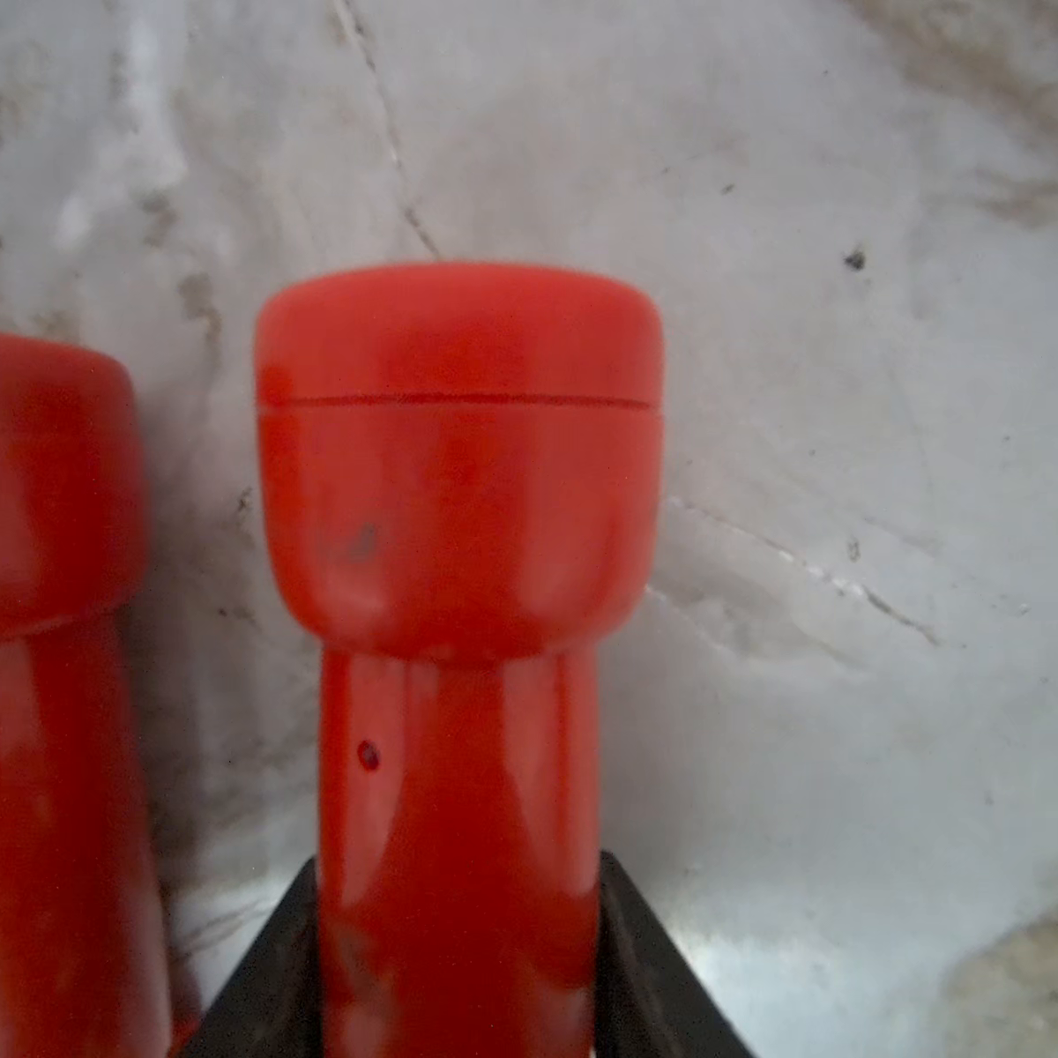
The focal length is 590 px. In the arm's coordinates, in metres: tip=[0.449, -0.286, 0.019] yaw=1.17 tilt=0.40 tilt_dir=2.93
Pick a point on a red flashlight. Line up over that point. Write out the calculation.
Red flashlight: at (458, 953)
Spot straight below the gripper: (461, 867)
Gap right in the picture ≈ 0.002 m
Gap up in the picture ≈ 0.013 m (measured in the arm's xy plane; from this camera angle, the point appears below the landing spot)
Picture right, in the arm's axes = (cos(yaw), sin(yaw)) = (cos(1.17), sin(1.17)) = (0.390, 0.921)
Picture up, in the arm's axes = (-sin(yaw), cos(yaw)) = (-0.921, 0.390)
Move = gap right × picture right + gap up × picture up = 0.002 × (0.390, 0.921) + 0.013 × (-0.921, 0.390) = (-0.011, 0.007) m
New position = tip + move = (0.449, -0.286) + (-0.011, 0.007) = (0.438, -0.279) m
Length of the move = √((-0.011)² + 0.007²) = 0.013 m
Lined up before the move (within 0.02 m)? 0.013 < 0.02, so yes
